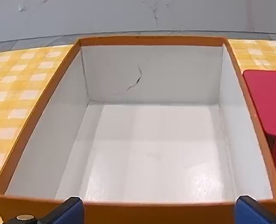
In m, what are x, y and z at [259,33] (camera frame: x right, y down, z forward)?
(0.695, -0.459, 1.701)

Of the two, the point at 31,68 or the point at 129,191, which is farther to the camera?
the point at 31,68

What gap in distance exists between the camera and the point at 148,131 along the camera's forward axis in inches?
17.21

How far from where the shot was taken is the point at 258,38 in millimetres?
1657

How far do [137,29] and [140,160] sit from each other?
4.764ft

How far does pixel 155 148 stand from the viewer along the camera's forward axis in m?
0.410

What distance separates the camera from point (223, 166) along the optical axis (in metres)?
0.370

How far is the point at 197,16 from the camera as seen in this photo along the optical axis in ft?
5.534

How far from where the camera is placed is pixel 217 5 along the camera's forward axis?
164.3 cm

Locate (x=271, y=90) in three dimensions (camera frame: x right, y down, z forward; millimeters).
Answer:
(138, -23, 308)

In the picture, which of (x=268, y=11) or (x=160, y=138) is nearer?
(x=160, y=138)

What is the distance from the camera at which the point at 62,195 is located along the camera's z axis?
0.336 metres

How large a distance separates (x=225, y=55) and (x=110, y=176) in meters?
0.209

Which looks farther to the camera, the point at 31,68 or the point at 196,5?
the point at 196,5

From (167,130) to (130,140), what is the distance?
0.053 m

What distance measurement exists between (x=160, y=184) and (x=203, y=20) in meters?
1.504

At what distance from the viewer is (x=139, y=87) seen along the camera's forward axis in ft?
1.516
